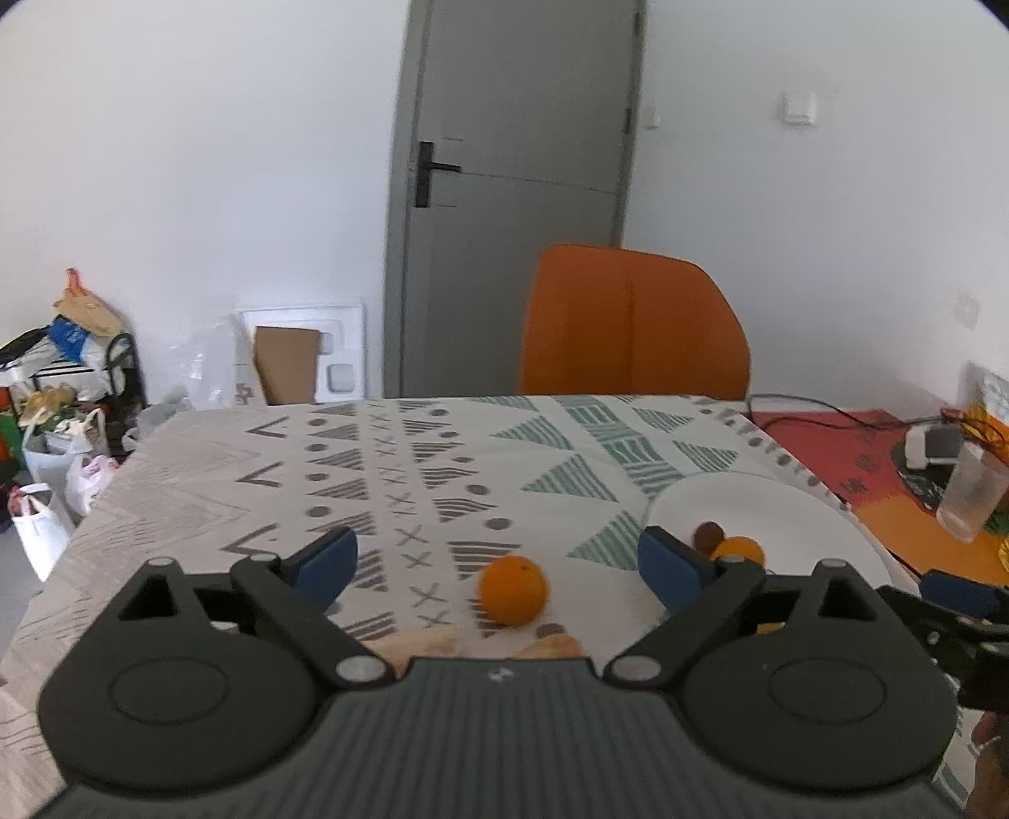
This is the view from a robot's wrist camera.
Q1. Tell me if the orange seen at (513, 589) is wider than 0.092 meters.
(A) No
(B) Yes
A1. A

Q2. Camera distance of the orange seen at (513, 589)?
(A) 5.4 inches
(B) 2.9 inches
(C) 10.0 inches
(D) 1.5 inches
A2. C

